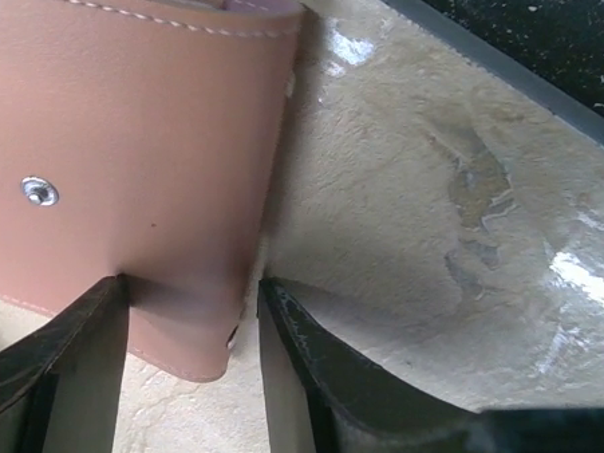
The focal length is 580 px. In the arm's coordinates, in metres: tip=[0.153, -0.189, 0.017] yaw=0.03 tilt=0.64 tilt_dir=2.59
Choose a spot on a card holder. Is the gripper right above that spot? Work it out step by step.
Card holder: at (99, 69)
Going straight down, the gripper lands at: (193, 292)
Error right in the picture ≈ -0.009 m
Error up in the picture ≈ 0.061 m
Picture right, in the arm's axes = (cos(yaw), sin(yaw)) = (cos(0.03), sin(0.03)) = (1.000, 0.030)
Picture up, in the arm's axes = (-sin(yaw), cos(yaw)) = (-0.030, 1.000)
Move = error right * picture right + error up * picture up = -0.009 * (1.000, 0.030) + 0.061 * (-0.030, 1.000) = (-0.011, 0.061) m
Target = tip + move = (0.153, -0.189) + (-0.011, 0.061) = (0.142, -0.128) m
Length of the move = sqrt((-0.011)^2 + 0.061^2) = 0.062 m
Lined up (within 0.02 m)? 0.062 >= 0.02, so no
